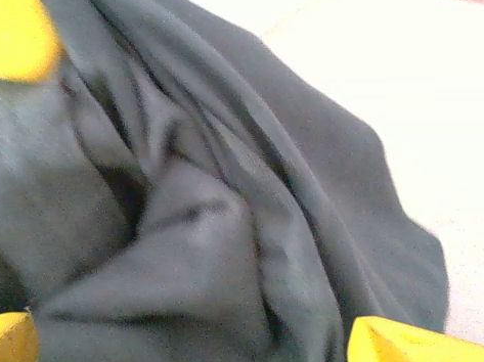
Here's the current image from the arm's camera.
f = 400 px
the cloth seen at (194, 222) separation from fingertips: 2.9cm
